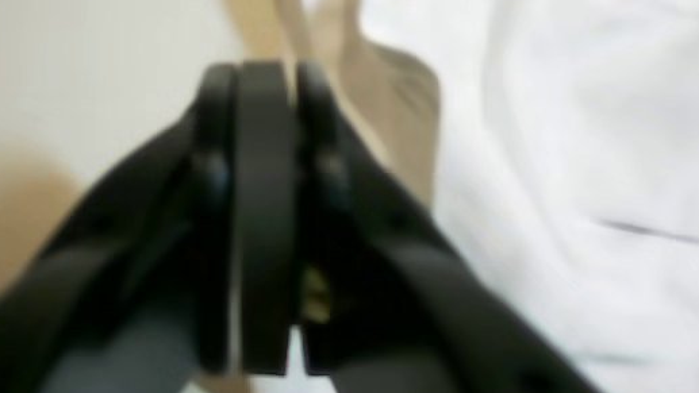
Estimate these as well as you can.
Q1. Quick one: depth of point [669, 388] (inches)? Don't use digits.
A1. Six inches.

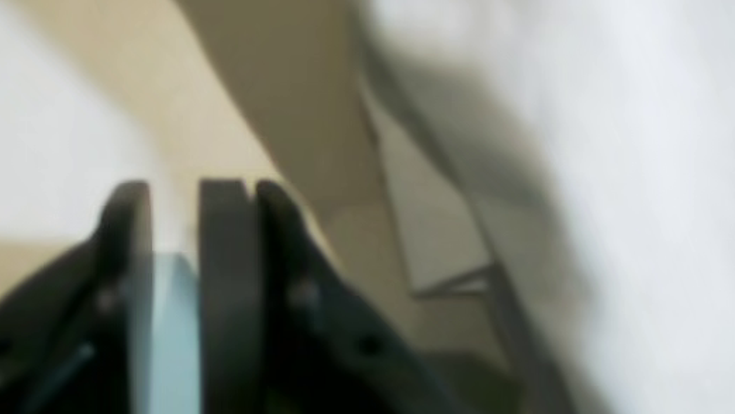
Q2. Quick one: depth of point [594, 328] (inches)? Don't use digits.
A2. Five inches.

